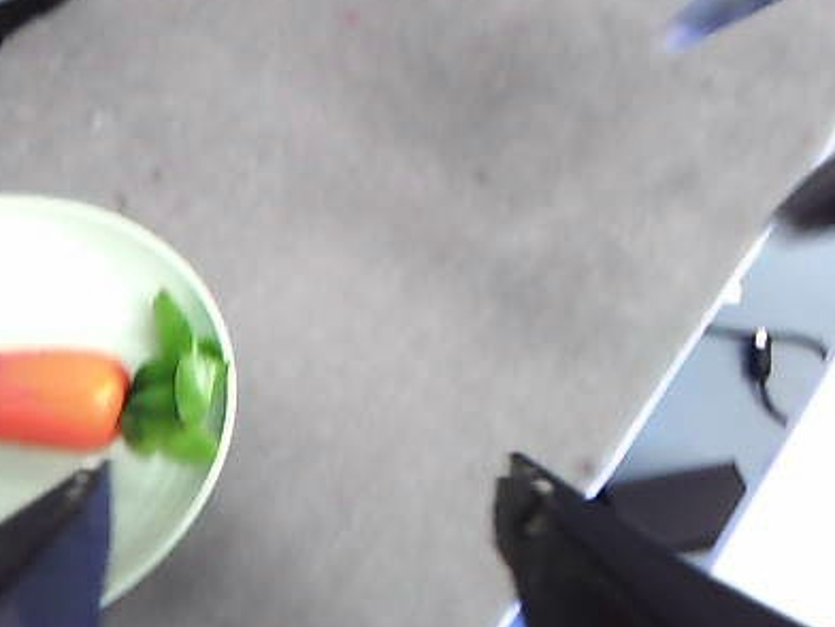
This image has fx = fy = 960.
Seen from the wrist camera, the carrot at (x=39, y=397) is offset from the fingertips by 10.9 centimeters to the left.
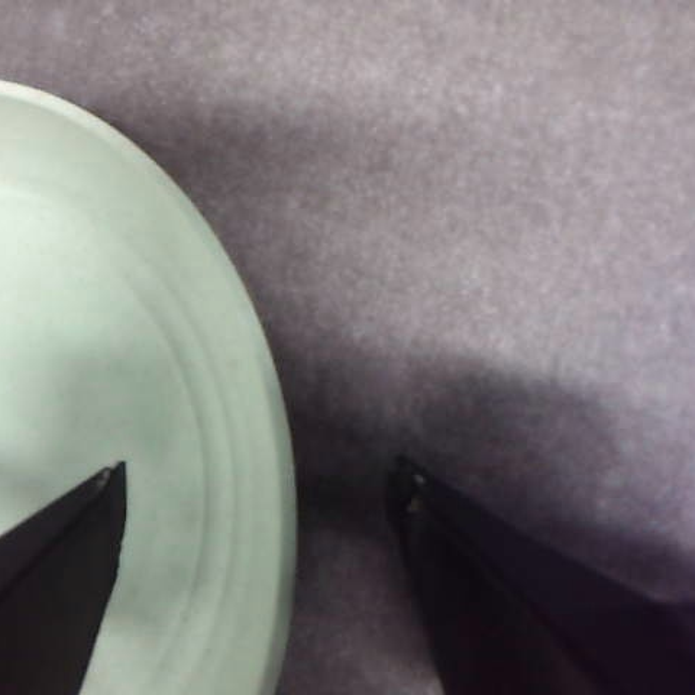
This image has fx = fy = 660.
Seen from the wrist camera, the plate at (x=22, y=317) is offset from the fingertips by 6.0 centimeters to the left.
